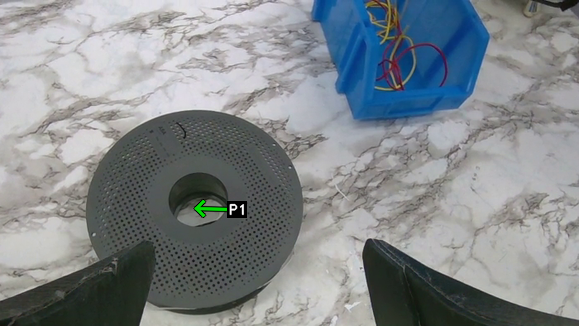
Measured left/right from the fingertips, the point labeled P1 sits 8.3 centimetres to the left.
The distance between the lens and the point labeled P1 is 40.2 centimetres.
